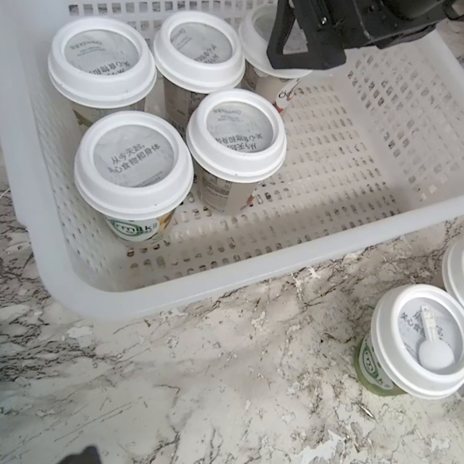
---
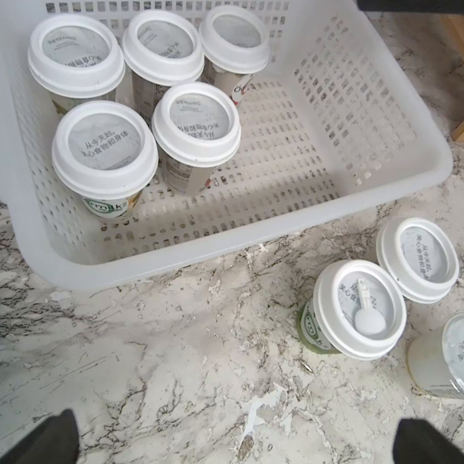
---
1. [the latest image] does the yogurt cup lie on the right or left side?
Left.
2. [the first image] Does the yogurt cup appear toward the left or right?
Left.
